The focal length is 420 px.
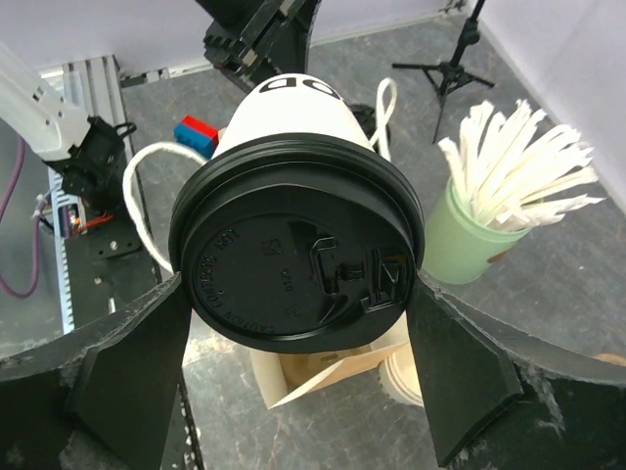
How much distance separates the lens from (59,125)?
46.7cm

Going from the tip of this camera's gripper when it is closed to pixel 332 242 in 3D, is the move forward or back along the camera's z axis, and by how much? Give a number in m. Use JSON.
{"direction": "back", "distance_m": 0.019}

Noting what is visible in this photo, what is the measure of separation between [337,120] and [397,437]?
1.507 ft

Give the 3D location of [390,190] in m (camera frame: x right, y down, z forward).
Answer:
(0.024, -0.014, 0.131)

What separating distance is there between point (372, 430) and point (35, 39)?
807 mm

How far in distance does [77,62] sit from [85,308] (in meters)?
0.479

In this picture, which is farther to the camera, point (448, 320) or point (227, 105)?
point (227, 105)

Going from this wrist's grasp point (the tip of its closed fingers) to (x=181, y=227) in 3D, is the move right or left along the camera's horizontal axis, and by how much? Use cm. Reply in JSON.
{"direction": "left", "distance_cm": 3.6}

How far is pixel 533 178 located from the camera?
454mm

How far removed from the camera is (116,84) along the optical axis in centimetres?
73.7

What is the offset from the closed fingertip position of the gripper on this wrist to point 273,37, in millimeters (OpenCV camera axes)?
(-23, -156, 148)

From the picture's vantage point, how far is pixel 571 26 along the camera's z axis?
0.704m

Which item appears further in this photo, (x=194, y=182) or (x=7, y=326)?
(x=7, y=326)

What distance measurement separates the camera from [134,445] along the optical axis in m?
0.095

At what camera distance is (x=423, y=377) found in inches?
5.00

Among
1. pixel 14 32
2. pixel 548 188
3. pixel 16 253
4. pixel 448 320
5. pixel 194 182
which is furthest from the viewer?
pixel 14 32

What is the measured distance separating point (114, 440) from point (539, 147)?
1.612ft

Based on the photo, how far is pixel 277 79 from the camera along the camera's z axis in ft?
0.660

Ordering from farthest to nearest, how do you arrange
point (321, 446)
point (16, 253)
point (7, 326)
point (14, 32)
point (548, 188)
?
point (14, 32)
point (16, 253)
point (7, 326)
point (321, 446)
point (548, 188)

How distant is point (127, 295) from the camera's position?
0.564 meters

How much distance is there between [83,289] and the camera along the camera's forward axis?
563 mm

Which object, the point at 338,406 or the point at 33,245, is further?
the point at 33,245

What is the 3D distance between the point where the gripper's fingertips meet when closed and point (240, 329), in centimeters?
2.7

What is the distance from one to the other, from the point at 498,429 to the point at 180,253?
0.330 ft

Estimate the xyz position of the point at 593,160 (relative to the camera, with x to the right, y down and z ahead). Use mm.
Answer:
(475, -127, 724)

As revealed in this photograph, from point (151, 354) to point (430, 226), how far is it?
0.505 meters

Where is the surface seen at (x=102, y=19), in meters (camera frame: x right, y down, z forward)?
(-0.361, -0.369, 0.710)
